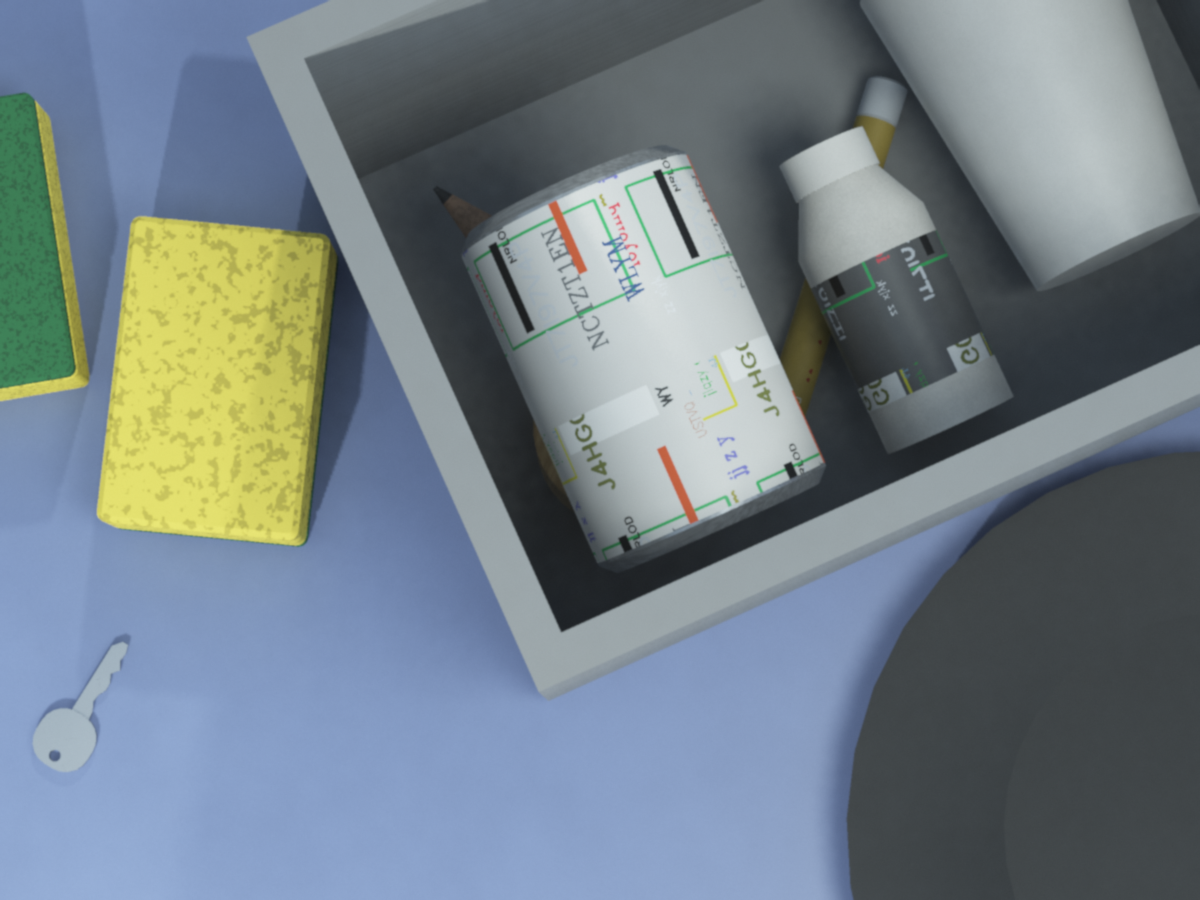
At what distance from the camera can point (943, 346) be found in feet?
2.853

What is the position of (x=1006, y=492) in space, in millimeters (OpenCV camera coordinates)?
(133, 14, 896)

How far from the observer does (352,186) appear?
0.760 meters

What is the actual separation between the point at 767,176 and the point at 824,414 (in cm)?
8.4

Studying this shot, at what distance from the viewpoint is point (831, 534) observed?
75.0 centimetres

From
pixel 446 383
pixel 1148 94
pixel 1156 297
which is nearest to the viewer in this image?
pixel 446 383

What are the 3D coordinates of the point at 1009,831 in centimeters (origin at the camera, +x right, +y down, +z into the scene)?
(13.6, 12.6, 90.6)

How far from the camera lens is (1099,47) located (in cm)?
86.0

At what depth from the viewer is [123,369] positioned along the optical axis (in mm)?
891

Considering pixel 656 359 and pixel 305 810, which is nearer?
pixel 656 359

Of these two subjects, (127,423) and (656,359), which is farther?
(127,423)

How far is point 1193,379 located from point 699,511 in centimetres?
14.3

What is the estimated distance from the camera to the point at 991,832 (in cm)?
90.5

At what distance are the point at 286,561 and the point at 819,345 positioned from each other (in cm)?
19.3

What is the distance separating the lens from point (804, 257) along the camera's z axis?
884mm

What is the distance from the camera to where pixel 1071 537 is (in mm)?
906

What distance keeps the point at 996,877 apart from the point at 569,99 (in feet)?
0.978
